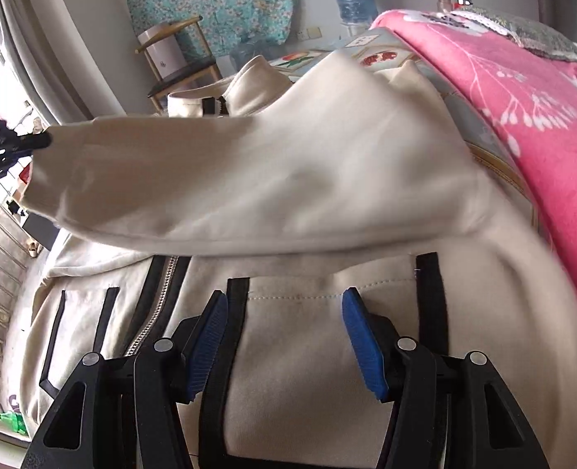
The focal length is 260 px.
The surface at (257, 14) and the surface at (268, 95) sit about 1680 millimeters from each other.
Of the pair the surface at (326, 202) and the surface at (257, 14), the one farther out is the surface at (257, 14).
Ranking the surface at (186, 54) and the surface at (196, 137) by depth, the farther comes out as the surface at (186, 54).
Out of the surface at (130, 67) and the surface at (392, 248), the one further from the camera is the surface at (130, 67).
